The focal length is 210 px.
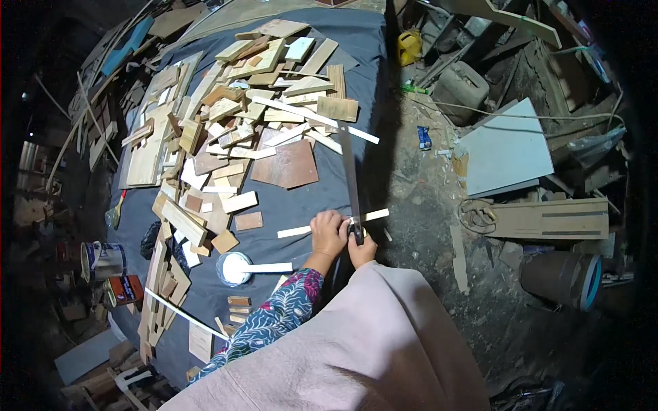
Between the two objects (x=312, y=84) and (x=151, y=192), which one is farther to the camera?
(x=151, y=192)

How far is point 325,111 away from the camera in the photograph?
0.522 metres

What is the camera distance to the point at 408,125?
48.83 inches

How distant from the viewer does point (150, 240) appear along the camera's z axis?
0.573m

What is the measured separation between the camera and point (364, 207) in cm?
120.5

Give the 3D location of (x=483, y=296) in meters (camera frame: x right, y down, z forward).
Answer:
(1.135, 0.621, 1.043)

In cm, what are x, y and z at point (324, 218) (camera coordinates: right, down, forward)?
(0.8, 2.6, 48.3)

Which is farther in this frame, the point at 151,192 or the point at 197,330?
the point at 151,192

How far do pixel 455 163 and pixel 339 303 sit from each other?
1194 millimetres

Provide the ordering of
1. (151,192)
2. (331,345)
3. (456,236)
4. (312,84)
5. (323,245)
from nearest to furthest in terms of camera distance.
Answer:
1. (331,345)
2. (323,245)
3. (312,84)
4. (151,192)
5. (456,236)

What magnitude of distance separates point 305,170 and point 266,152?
0.118 meters

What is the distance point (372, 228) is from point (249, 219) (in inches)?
33.09

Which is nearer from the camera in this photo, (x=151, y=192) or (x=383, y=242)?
(x=151, y=192)

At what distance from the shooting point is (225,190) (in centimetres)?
55.4

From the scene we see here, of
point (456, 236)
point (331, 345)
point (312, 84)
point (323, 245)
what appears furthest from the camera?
point (456, 236)

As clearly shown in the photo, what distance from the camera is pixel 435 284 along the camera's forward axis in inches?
45.07

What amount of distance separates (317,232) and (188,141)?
0.466 m

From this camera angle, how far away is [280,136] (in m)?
0.534

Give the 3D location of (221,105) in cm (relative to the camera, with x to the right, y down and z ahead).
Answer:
(-29.7, -30.3, 52.5)

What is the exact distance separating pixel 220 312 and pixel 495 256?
160.5 centimetres

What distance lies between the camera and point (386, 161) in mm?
1244

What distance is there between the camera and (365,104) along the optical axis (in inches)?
21.14

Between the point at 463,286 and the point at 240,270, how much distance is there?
4.455 feet
